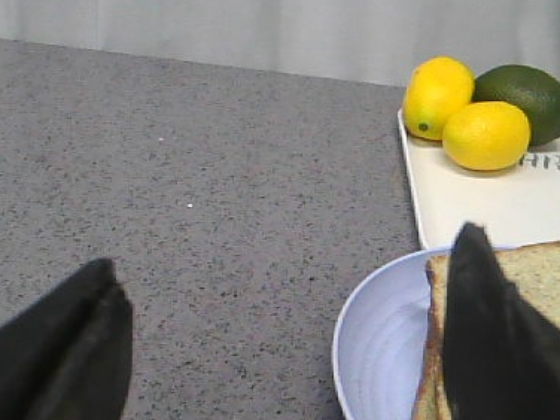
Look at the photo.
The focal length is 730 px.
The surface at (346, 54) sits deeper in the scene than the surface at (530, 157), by 114 mm.
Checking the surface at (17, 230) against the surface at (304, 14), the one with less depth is the surface at (17, 230).
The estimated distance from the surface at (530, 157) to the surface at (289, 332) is 327 mm.
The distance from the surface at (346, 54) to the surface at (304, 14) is 61 mm.
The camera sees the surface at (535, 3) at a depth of 712 mm.
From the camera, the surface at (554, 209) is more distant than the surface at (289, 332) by 144 mm.
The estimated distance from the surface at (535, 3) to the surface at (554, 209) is 259 mm.
